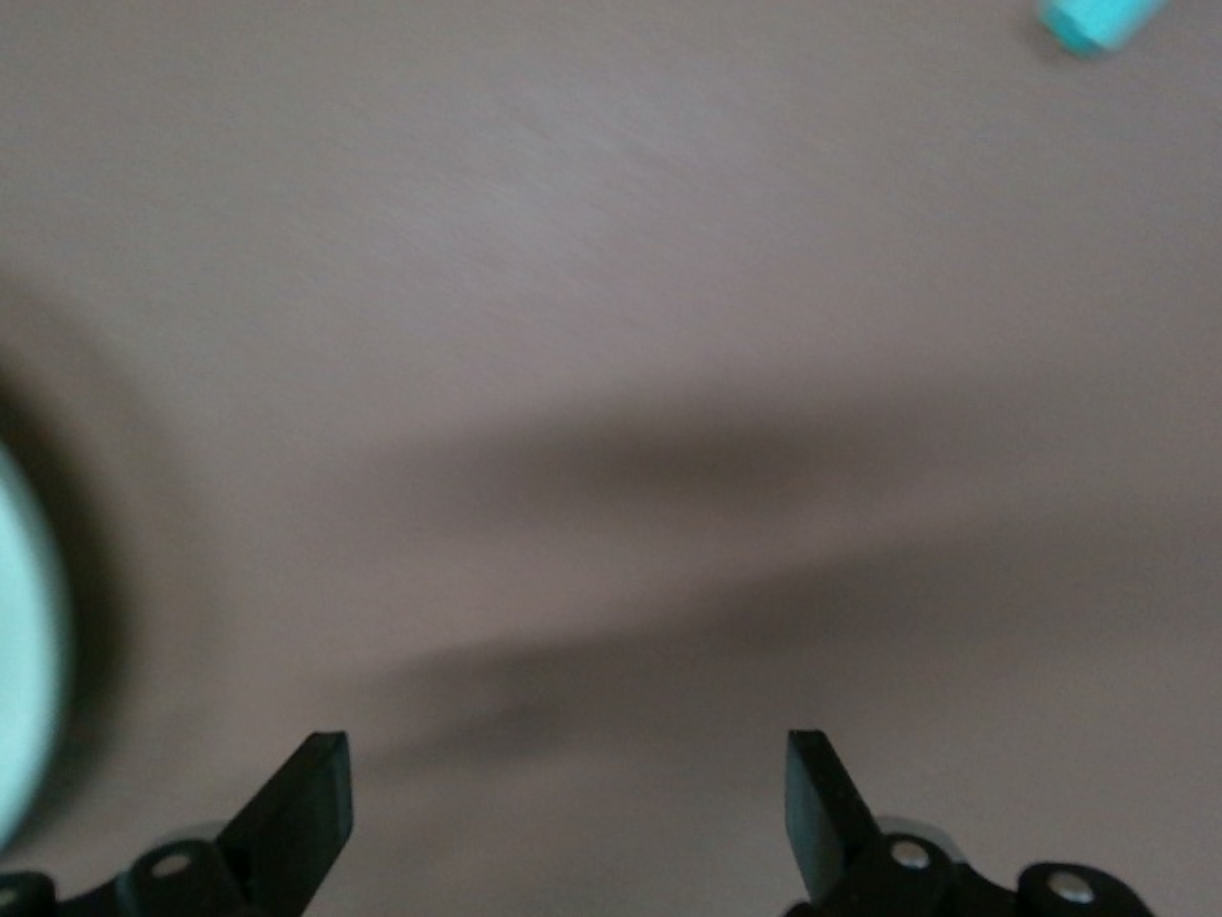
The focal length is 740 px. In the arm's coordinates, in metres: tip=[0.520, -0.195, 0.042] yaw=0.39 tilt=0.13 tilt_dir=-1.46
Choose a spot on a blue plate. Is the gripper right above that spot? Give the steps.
Blue plate: pixel (35, 650)
Going straight down, the gripper lands at: (587, 645)
Offset right in the picture: about -0.144 m
Offset up in the picture: about 0.010 m
Picture right, in the arm's axes = (cos(yaw), sin(yaw)) = (cos(0.39), sin(0.39)) = (0.925, 0.380)
Picture up, in the arm's axes = (-sin(yaw), cos(yaw)) = (-0.380, 0.925)
Move = offset right * picture right + offset up * picture up = -0.144 * (0.925, 0.380) + 0.010 * (-0.380, 0.925) = (-0.137, -0.045) m
Goal = tip + move = (0.520, -0.195) + (-0.137, -0.045) = (0.383, -0.240) m
Length of the move = sqrt((-0.137)^2 + (-0.045)^2) = 0.144 m
Lined up (within 0.02 m)? 0.144 >= 0.02, so no
